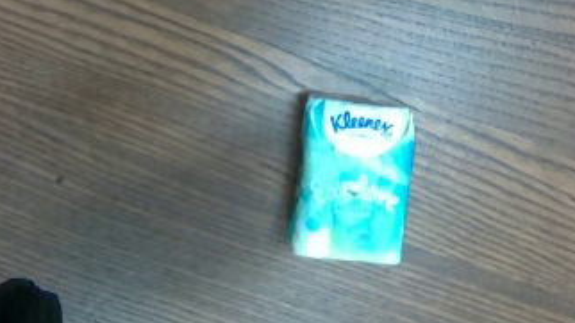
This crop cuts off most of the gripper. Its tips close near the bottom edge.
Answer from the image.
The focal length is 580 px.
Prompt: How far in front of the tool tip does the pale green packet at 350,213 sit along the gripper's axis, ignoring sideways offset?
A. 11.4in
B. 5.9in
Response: B

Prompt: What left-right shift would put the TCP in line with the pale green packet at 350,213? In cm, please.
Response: 1.1cm right.

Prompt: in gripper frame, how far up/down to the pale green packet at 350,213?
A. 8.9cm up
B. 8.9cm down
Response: B

